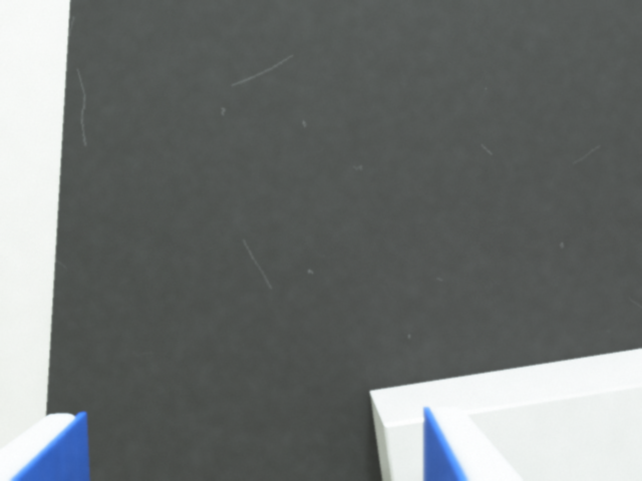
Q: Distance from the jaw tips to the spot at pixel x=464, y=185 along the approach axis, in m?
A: 0.100 m or so.
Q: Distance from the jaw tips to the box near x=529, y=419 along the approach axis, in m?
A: 0.063 m or so.
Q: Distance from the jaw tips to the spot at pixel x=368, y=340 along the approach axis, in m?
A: 0.097 m or so.
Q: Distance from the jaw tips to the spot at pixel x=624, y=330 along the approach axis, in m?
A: 0.100 m or so.
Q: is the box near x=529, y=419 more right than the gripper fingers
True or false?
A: true
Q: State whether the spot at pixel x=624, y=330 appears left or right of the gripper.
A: Should be right.
